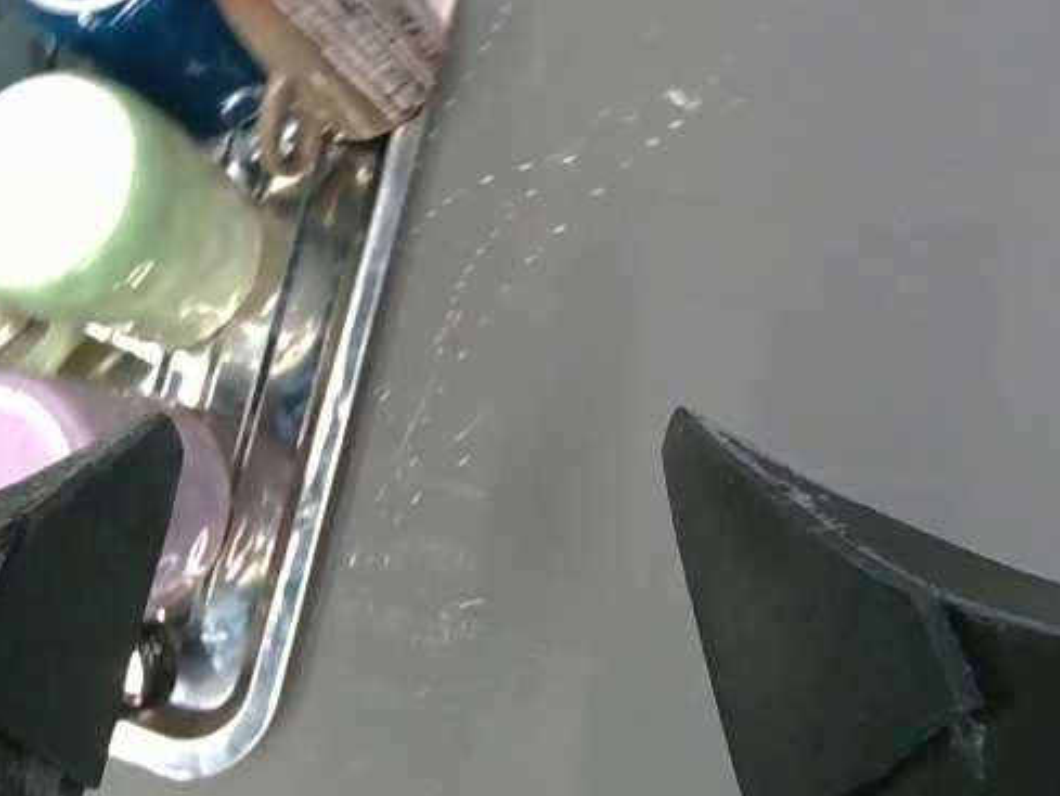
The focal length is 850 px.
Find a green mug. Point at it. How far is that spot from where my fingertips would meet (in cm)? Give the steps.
Where the fingertips would meet: at (420, 432), depth ≈ 14.9 cm
Green mug: at (87, 213), depth ≈ 27.0 cm
Ahead = object depth - fingertip depth = 27.0 - 14.9 = 12.1 cm
Right of the fingertips ≈ -10.9 cm
Down from the fingertips ≈ -5.3 cm
Total distance = √(ahead² + right² + down²) = √(12.1² + (-10.9)² + (-5.3)²) = 17.1 cm
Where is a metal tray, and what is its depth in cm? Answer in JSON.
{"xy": [280, 424], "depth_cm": 33.6}
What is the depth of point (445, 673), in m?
0.304
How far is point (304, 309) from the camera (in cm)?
34.5
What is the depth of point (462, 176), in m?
0.345
